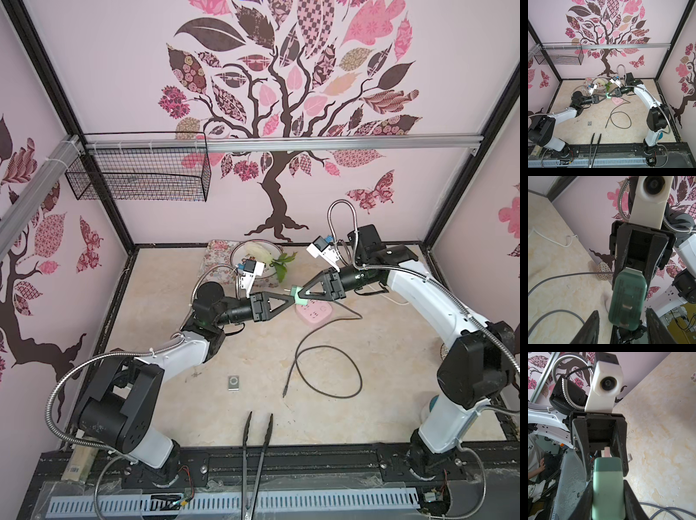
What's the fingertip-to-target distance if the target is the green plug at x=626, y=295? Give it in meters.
About 0.024 m from the green plug at x=626, y=295.
